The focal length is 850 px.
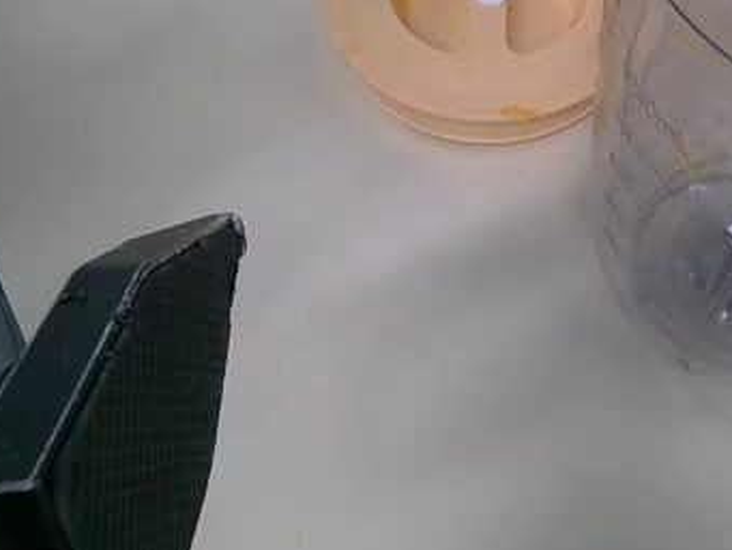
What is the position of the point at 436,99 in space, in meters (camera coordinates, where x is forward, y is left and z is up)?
(0.312, -0.027, 0.066)

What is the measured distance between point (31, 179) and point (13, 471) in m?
0.309

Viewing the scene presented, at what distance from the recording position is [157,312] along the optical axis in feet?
0.252

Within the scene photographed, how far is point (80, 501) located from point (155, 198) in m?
0.276

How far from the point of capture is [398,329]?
0.289m

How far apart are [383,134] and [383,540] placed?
15.0cm

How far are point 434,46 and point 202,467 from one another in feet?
0.896

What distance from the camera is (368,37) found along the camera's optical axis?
0.326 metres

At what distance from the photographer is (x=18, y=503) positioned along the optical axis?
5.9 centimetres

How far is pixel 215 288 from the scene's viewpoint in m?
0.095

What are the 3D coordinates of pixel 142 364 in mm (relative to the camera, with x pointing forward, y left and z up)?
(73, 18, -7)

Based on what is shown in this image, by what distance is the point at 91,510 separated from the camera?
65 mm

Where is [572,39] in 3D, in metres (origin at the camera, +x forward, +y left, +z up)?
(0.317, -0.080, 0.091)

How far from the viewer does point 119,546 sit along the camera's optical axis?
2.73 inches

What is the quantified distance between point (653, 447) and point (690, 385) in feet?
0.081

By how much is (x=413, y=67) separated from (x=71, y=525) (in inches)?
10.89

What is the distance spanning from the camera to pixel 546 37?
331 millimetres

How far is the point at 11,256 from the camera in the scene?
33.0cm
